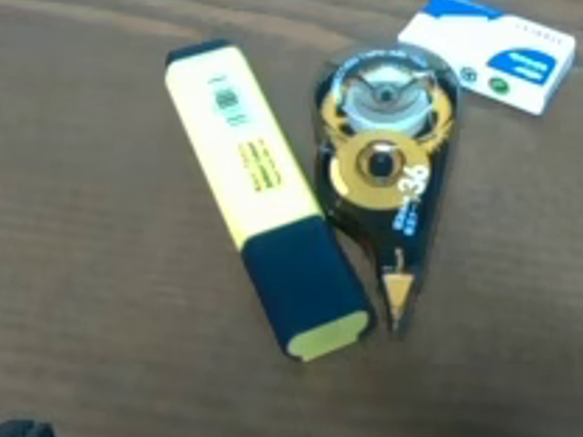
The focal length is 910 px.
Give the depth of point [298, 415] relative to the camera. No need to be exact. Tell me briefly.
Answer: About 236 mm from the camera.
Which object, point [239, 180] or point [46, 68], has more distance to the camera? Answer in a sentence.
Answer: I think point [46, 68].
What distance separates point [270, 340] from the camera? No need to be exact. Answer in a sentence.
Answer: I'd estimate 250 mm.
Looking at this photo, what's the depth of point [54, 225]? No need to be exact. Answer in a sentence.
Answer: Its depth is about 280 mm.
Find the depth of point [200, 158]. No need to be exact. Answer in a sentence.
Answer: Point [200, 158] sits about 274 mm away.
